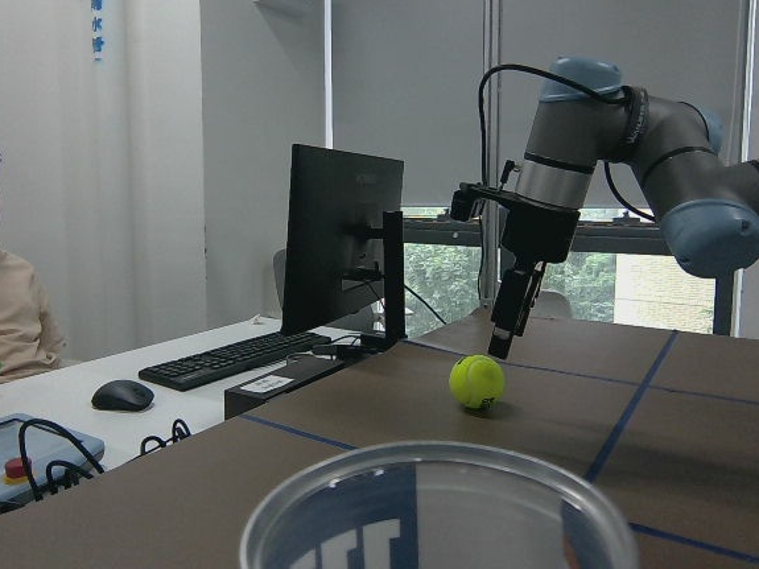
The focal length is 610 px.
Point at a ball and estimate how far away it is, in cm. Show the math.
Location: (475, 380)
Opposite edges: (449, 382), (504, 382)
Size in pixels = 504 - 449 = 55 px
True size: about 6.9 cm
Distance = focal length * true size / size in pixels = 610 * 6.9 / 55 = 76.5 cm
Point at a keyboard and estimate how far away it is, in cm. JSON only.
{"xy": [182, 374], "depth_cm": 118.2}
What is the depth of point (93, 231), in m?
2.351
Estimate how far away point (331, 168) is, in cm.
107.8
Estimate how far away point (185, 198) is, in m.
2.284
